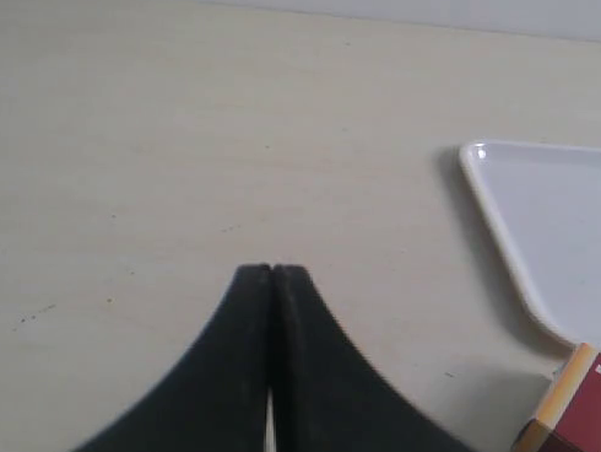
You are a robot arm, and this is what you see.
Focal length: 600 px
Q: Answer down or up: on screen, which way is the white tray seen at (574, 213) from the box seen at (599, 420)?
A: Up
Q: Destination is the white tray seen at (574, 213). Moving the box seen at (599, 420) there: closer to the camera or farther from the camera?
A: Farther
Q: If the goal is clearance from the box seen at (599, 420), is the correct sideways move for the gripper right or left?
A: Left
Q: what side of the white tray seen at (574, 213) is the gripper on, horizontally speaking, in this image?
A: Left
